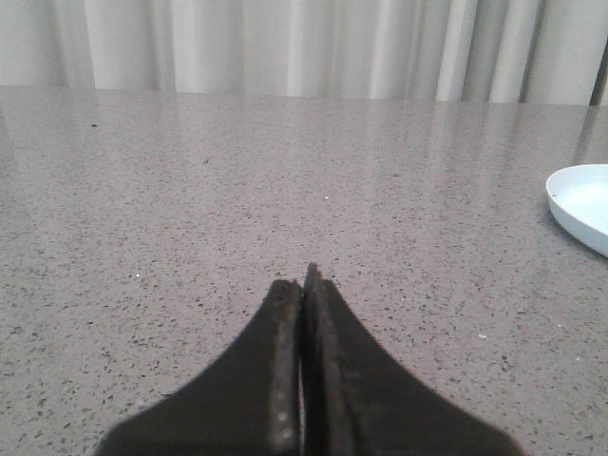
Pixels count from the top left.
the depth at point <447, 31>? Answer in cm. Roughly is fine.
71 cm
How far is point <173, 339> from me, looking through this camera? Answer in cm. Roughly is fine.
22 cm
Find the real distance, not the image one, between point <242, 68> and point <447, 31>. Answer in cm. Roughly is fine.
32 cm
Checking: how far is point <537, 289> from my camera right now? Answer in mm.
272 mm
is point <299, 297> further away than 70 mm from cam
yes
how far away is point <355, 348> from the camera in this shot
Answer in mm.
85 mm
